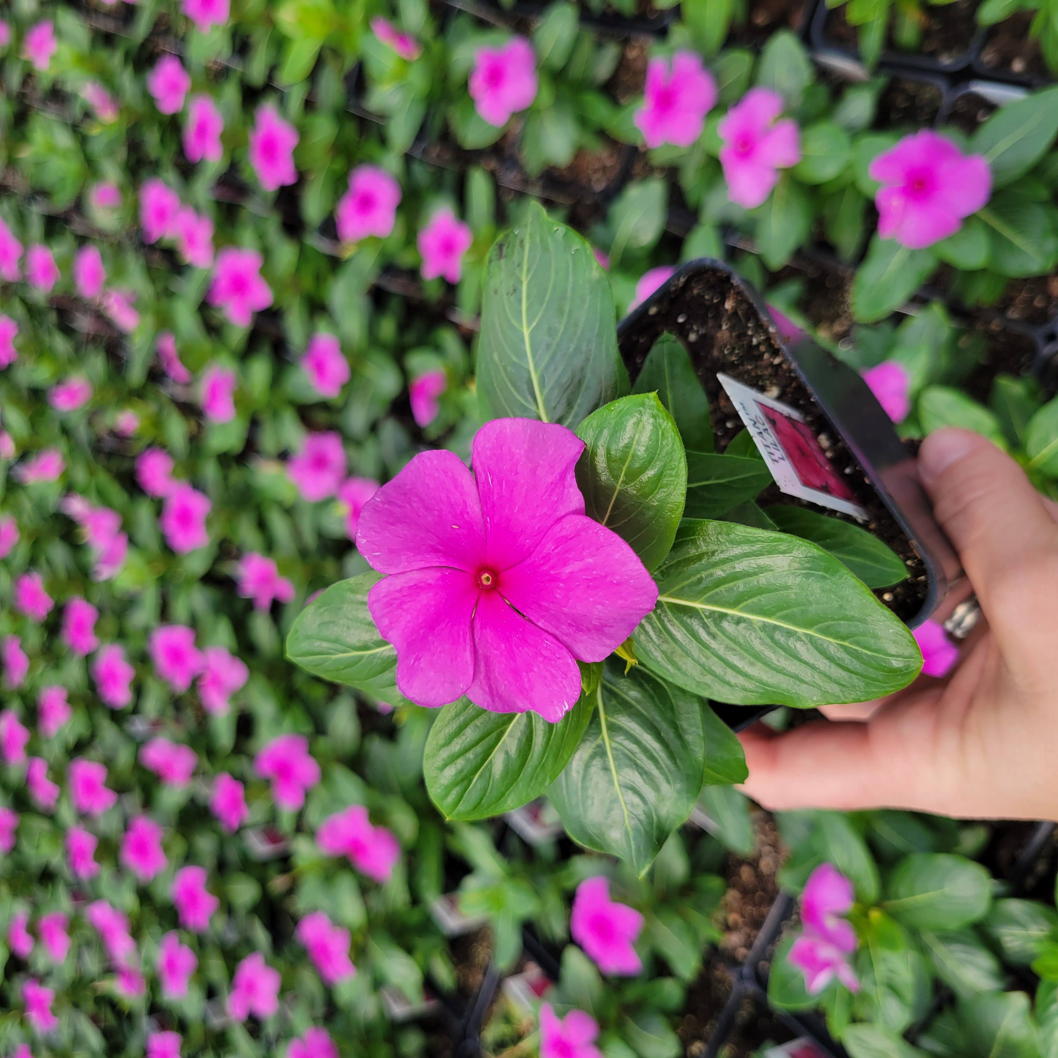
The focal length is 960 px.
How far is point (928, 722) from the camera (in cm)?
25.0
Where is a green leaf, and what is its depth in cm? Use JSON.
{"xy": [770, 622], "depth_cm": 16.8}
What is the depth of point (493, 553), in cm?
16.9
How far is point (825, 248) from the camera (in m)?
0.354
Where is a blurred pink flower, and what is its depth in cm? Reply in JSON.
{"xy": [756, 146], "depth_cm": 31.4}
